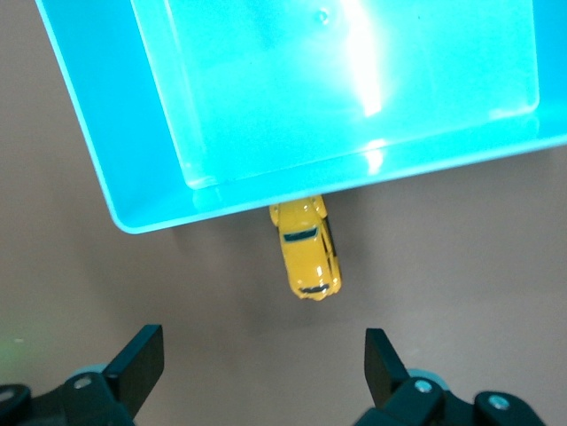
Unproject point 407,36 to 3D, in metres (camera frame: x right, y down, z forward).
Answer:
(0.095, -0.141, 0.267)

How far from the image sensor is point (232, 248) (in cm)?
33.2

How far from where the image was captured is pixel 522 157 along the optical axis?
278 millimetres

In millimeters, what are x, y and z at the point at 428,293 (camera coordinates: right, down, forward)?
(133, 71, 320)

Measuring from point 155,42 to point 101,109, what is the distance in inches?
3.94

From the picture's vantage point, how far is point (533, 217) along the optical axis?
291 mm

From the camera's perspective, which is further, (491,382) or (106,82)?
(491,382)

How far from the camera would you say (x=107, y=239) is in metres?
0.344

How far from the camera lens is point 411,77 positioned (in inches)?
10.72

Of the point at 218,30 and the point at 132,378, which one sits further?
the point at 218,30

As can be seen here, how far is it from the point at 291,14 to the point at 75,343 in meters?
0.402

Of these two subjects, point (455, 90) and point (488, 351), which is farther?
point (488, 351)

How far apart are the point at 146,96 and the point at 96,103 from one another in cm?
6.5

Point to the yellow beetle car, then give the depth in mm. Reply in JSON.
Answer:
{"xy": [306, 249], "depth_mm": 286}

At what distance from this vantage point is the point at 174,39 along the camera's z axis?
291 millimetres

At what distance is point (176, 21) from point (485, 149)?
0.259 metres

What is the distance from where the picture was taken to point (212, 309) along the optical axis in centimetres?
35.1

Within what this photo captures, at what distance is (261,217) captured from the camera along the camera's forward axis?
0.320m
